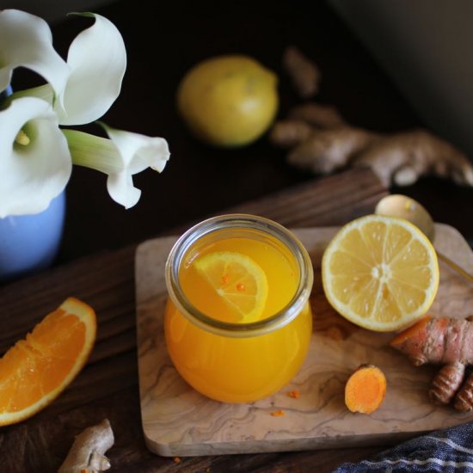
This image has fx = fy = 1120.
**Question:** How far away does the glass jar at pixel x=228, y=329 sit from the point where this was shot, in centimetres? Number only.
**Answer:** 54.2

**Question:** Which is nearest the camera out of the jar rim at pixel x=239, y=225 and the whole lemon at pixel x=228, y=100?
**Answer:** jar rim

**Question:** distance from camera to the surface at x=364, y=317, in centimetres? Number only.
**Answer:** 60.9

